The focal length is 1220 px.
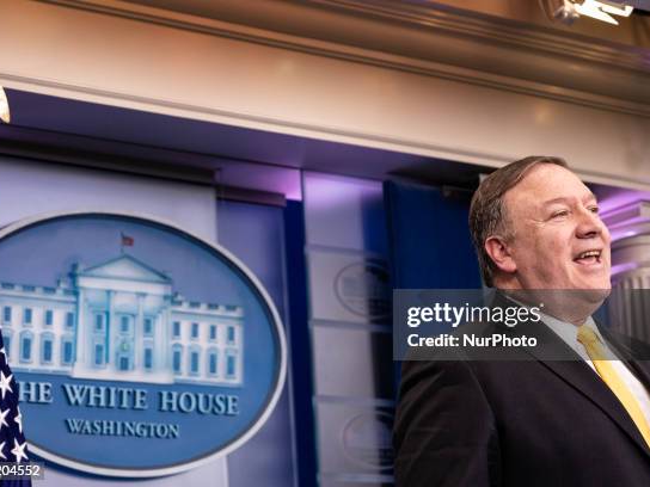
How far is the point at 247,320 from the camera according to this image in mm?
4243

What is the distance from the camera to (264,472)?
4110mm

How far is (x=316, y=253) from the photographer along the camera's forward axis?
4399 mm

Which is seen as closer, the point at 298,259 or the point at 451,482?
the point at 451,482

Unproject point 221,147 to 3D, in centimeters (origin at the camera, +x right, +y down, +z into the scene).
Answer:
(-36, -34, 428)

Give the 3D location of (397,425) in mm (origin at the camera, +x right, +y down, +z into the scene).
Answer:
(104, 263, 1762)

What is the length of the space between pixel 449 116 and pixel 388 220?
445 millimetres

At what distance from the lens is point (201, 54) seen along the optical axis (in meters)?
4.11

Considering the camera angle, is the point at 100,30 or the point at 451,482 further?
the point at 100,30

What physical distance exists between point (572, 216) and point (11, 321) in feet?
7.76

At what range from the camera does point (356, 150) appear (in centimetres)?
438

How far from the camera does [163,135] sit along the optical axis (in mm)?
4153

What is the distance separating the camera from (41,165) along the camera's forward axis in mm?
4045

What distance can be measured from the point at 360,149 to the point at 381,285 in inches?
20.4

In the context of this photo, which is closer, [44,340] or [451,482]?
[451,482]

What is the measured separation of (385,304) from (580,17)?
131cm

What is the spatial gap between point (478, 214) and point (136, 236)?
2309mm

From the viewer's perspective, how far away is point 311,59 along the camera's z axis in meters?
4.29

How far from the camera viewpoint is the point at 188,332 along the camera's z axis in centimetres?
413

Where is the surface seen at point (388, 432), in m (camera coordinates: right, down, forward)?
(0.23, 0.67, 4.35)

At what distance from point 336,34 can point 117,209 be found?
973mm
